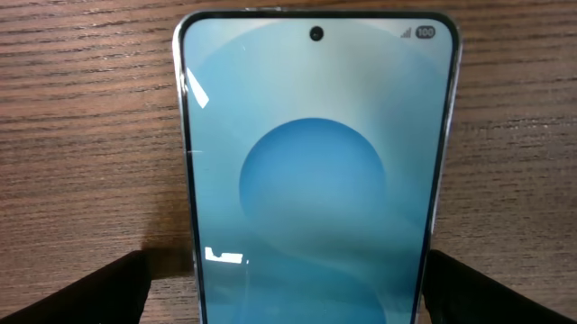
* **finger alignment to the phone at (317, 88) (millimetres):** 8 to the right; 56 up
* **the phone distance along gripper axis (millimetres):** 6
